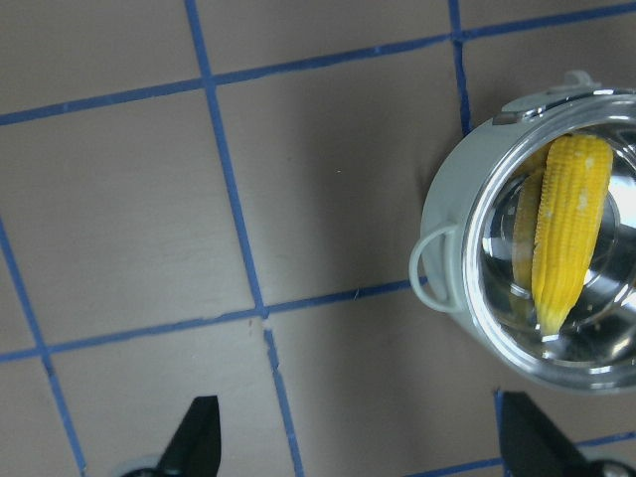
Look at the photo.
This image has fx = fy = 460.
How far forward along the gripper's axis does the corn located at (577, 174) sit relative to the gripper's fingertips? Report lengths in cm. 23.8 centimetres
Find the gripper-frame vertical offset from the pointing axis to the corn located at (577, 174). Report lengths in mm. up 89 millimetres
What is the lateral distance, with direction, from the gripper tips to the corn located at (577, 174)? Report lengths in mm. right 205 millimetres
